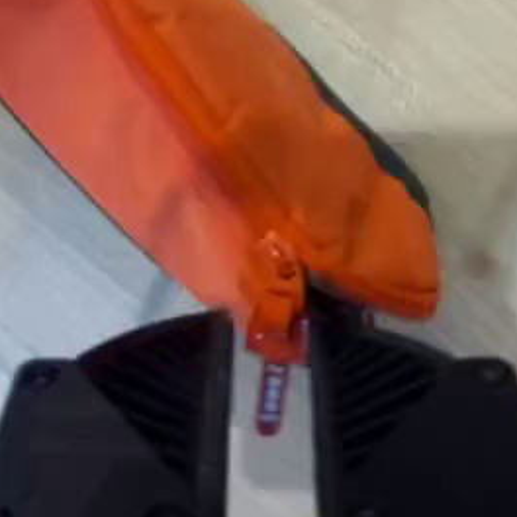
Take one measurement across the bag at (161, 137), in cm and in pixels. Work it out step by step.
Physical size ≈ 7.9 cm
Opposite edges: (97, 200), (270, 30)
Size in pixels = √((270 − 97)² + (200 − 30)²) = 243 px
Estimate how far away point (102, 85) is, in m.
0.219
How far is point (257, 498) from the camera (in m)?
0.301
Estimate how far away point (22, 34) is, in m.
0.228
